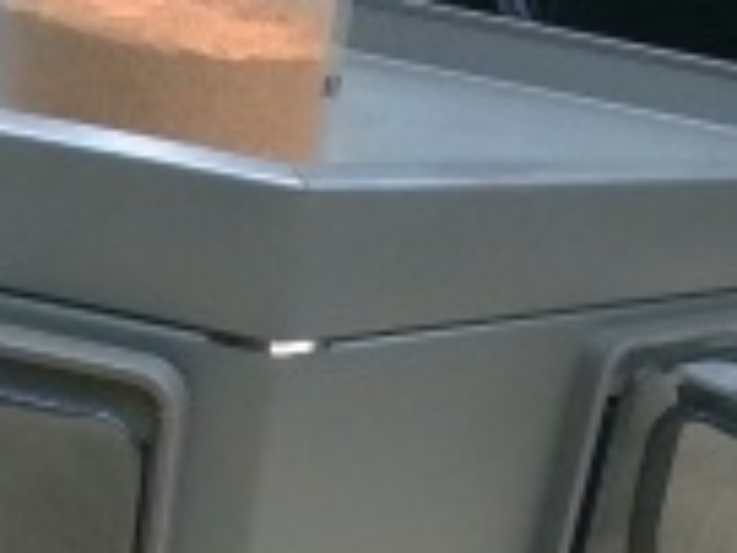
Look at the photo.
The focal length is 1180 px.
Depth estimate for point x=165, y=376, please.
13.3 centimetres
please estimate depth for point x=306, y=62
17.7 centimetres
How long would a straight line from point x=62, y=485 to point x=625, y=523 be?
9.3 centimetres
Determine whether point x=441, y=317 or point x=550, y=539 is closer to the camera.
Point x=441, y=317
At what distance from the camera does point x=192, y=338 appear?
13.4 centimetres
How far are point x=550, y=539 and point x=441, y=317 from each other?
4.9 centimetres
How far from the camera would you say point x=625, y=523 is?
18.4 centimetres
